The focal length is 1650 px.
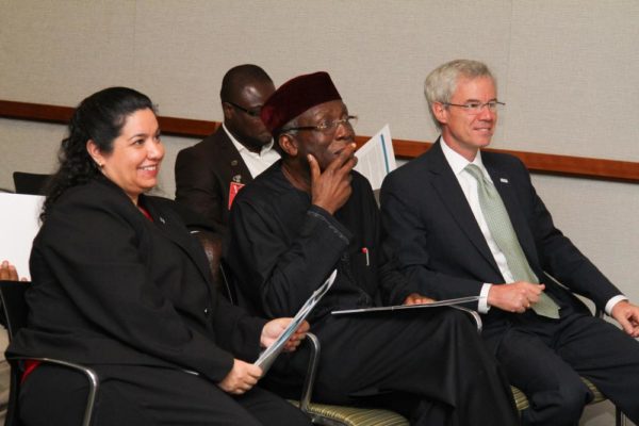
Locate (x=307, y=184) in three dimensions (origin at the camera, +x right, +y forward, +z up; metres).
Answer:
(-0.04, 5.60, 0.10)

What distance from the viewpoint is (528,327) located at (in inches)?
237

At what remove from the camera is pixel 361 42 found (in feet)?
28.8

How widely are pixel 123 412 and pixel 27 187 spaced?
249 cm

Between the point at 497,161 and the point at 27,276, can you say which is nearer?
the point at 27,276

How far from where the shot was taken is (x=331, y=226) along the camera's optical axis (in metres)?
5.18

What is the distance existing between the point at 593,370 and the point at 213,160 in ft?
7.03

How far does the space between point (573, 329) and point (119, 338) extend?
2232mm

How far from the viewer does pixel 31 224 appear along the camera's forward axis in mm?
5396

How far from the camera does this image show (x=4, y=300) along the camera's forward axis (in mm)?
4394

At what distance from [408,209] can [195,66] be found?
10.8 ft

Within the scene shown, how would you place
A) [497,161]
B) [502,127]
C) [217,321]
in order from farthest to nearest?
[502,127] > [497,161] > [217,321]

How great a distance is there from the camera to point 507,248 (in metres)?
6.10

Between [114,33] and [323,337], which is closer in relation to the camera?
[323,337]

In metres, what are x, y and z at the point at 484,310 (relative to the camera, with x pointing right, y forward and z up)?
(0.57, 5.69, -0.34)

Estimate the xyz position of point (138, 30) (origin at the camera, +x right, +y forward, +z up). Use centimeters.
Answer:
(-101, 918, 102)

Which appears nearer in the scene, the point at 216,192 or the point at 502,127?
the point at 216,192

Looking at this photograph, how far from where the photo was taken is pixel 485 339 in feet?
19.2

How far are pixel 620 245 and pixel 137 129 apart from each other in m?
4.39

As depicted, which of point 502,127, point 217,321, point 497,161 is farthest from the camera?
point 502,127

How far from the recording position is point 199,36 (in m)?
9.06

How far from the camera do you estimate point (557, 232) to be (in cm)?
654

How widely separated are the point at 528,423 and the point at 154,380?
5.07ft
